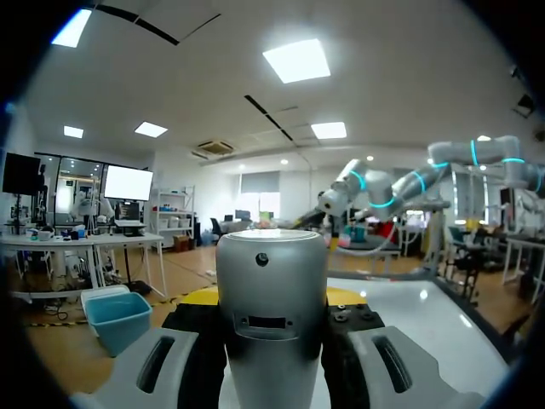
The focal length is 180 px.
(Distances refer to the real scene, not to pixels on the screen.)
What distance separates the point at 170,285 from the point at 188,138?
9.758ft

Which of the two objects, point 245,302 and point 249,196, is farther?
point 249,196

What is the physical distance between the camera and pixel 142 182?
5.470 ft

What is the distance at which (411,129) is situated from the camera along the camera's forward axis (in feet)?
7.846

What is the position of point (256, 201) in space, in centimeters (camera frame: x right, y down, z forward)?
(-59.8, -27.7, 538.7)

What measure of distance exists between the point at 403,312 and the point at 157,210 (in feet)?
14.803

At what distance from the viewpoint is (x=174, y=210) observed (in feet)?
13.438

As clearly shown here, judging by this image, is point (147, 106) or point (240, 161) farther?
point (240, 161)

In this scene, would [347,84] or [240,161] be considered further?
[240,161]

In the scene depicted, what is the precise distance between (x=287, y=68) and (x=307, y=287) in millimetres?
2137

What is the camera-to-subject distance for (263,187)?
5.355 m

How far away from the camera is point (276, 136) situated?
3543 millimetres

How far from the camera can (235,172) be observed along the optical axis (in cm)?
569.9

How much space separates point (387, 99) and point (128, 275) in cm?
416.4

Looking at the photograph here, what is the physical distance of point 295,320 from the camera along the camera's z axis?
0.213 ft

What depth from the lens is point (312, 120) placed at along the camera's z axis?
2.808 m

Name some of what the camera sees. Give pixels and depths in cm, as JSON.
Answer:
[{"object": "probe", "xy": [271, 315], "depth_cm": 6.6}]

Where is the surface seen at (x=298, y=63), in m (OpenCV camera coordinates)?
(0.229, -1.550, 1.421)
